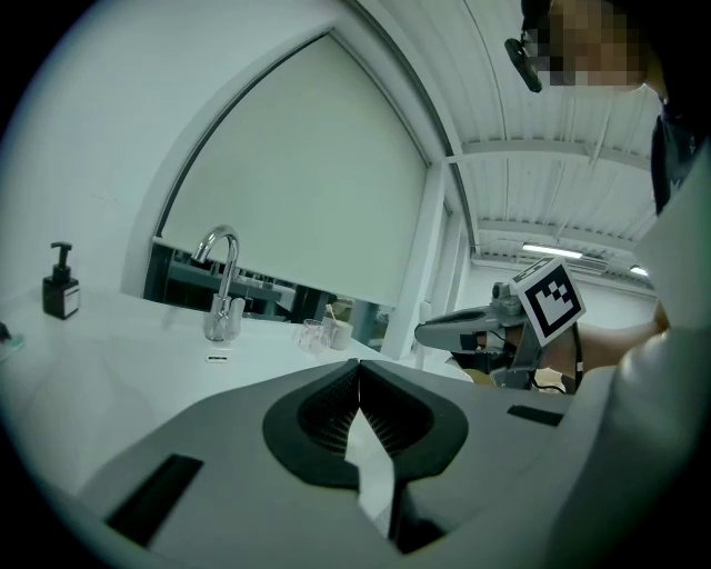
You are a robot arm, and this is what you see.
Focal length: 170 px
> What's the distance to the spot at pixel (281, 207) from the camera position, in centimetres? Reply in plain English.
The camera is separated from the spot at pixel (281, 207) by 63.1 cm.
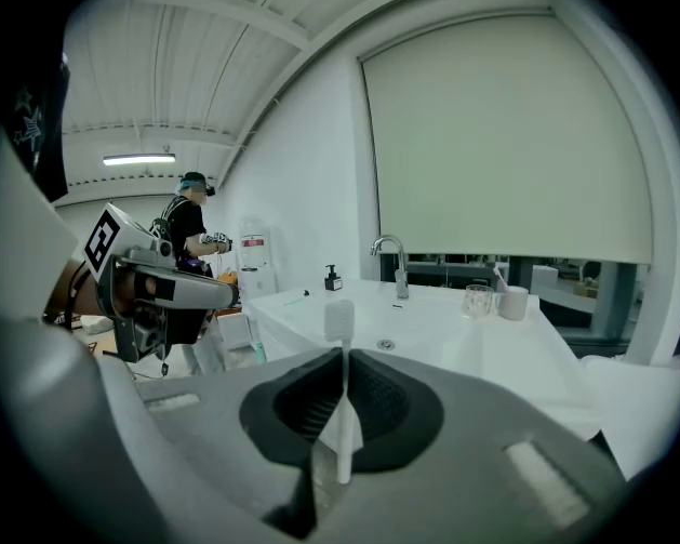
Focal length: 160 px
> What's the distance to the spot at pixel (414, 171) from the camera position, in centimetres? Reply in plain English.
The camera is separated from the spot at pixel (414, 171) by 75.3 cm.
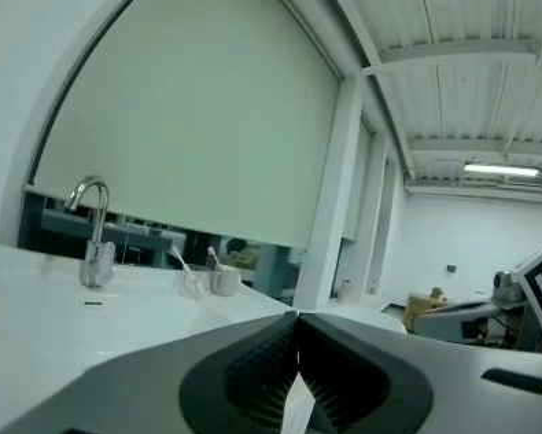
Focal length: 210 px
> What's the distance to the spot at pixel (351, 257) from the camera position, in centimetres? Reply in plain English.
The camera is separated from the spot at pixel (351, 257) by 234.7 cm.
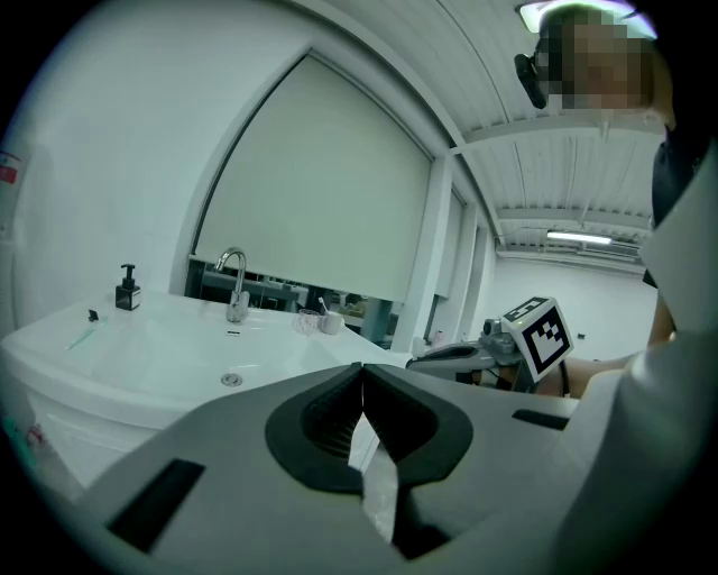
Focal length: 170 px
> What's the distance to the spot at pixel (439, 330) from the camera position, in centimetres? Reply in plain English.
The camera is separated from the spot at pixel (439, 330) by 210.3 cm.
